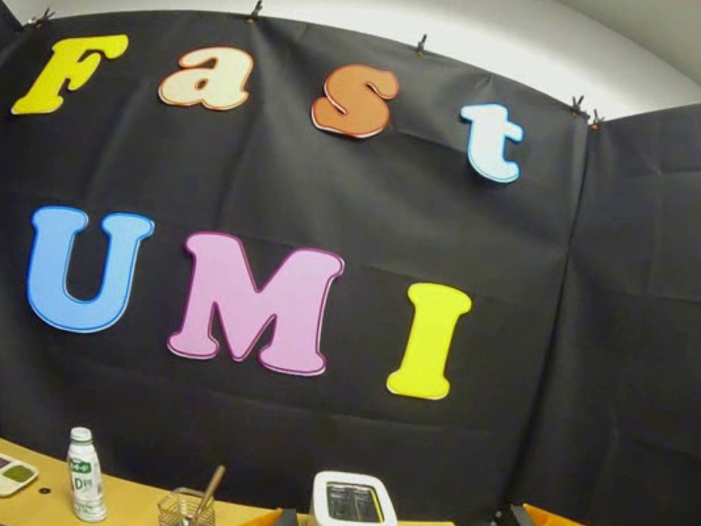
Compare the depth of point (x=570, y=408) and point (x=487, y=24). Which is farther? Answer: point (x=487, y=24)
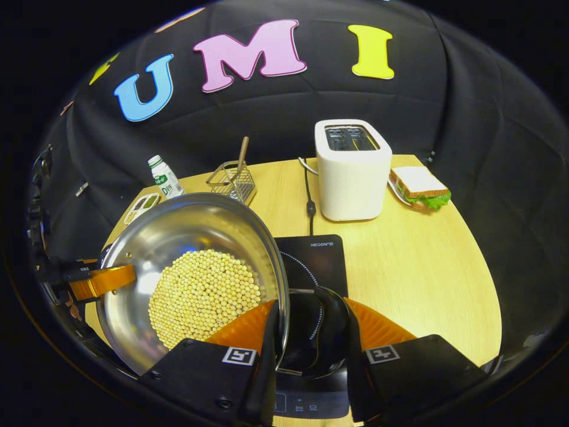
Compare the depth of the pot seen at (x=182, y=237) and the sandwich seen at (x=419, y=187). Which is farther? Answer: sandwich
